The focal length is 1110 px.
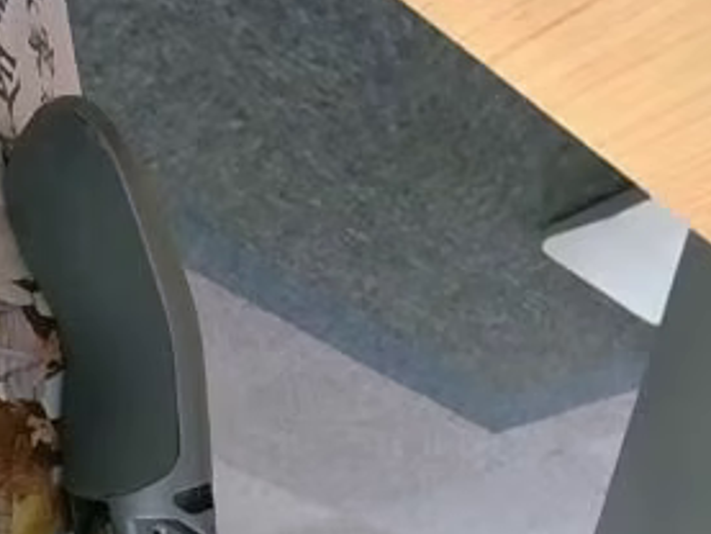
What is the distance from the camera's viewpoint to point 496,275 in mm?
1665

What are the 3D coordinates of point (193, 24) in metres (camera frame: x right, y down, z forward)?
(-0.185, -0.271, 1.268)

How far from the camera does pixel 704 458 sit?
1252 millimetres

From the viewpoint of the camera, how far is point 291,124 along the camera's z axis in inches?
55.40

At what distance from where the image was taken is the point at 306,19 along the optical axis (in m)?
1.264

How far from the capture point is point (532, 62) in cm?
22.0

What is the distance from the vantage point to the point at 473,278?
1.675 metres

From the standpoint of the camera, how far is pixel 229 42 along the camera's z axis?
1293 millimetres

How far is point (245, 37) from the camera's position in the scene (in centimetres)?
128.2

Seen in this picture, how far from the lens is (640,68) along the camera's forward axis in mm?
220
